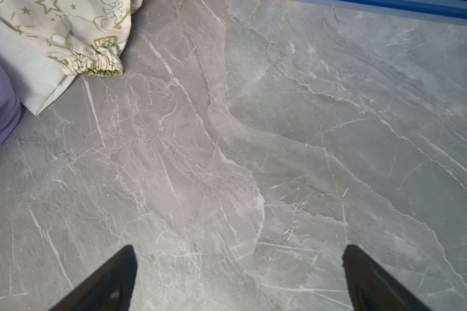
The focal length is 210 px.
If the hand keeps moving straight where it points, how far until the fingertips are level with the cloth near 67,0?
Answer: 29.0 cm
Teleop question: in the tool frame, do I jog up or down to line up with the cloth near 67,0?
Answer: up
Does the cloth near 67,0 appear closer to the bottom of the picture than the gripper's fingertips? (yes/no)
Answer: no
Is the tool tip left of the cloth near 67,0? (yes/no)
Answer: no
